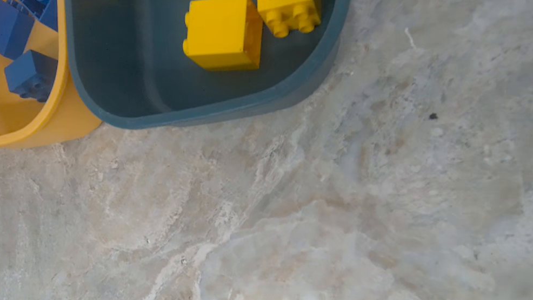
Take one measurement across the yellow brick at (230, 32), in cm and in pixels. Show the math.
Actual size ≈ 4.6 cm
Edges: (187, 32), (261, 32)
Apparent size = 261 - 187 = 74 px
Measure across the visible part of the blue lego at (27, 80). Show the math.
Actual size ≈ 3.5 cm
Edges: (21, 97), (38, 52)
Apparent size = √((38 - 21)² + (97 - 52)²) = 48 px
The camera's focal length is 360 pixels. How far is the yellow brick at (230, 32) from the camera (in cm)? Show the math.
Depth = focal length × actual size / apparent size = 360 × 4.6 / 74 = 22.4 cm
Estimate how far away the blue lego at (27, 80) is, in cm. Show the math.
Depth = focal length × actual size / apparent size = 360 × 3.5 / 48 = 26.2 cm
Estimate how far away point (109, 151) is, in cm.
29.0
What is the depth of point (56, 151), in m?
0.312
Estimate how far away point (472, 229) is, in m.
0.196
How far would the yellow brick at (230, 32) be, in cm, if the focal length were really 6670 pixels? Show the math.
Depth = focal length × actual size / apparent size = 6670 × 4.6 / 74 = 414.6 cm
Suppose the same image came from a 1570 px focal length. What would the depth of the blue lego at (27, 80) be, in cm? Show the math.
Depth = focal length × actual size / apparent size = 1570 × 3.5 / 48 = 114.5 cm
